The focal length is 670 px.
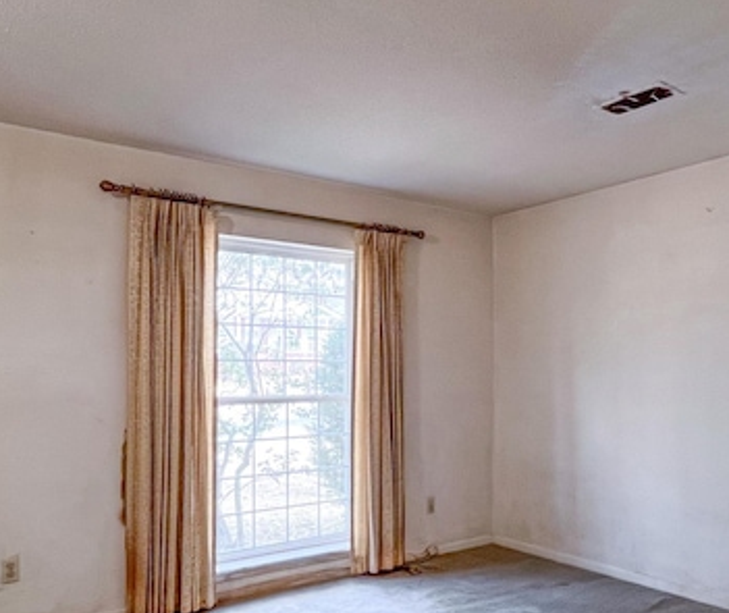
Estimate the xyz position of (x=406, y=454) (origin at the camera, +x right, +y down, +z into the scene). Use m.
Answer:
(0.28, 0.99, 4.42)

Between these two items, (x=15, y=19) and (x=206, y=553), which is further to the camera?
(x=206, y=553)

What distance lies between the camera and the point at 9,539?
312 cm

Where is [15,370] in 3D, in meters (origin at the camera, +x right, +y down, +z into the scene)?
(-1.63, 0.31, 3.21)

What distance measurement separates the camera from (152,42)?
244 centimetres

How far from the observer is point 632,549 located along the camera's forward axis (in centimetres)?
393

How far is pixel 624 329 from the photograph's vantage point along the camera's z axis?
4081 mm

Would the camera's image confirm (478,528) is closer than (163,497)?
No

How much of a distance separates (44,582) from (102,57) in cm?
237

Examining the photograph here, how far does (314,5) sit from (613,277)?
272cm

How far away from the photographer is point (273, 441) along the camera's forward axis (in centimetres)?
402

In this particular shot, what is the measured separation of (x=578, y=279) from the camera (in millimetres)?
4370

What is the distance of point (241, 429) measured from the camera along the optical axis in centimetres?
391

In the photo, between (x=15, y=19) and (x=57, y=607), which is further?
(x=57, y=607)

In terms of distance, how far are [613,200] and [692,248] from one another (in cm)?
62

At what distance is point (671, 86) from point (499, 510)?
10.4 feet

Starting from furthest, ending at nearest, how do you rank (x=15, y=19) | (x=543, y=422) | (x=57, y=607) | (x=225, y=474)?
(x=543, y=422)
(x=225, y=474)
(x=57, y=607)
(x=15, y=19)

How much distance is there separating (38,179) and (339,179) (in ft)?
5.44

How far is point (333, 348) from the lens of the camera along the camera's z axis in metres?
4.30

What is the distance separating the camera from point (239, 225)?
3896mm

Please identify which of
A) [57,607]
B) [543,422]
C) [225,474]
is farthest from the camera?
[543,422]

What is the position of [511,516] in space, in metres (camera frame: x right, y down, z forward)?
(1.06, 1.51, 4.72)

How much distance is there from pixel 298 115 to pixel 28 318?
5.23ft
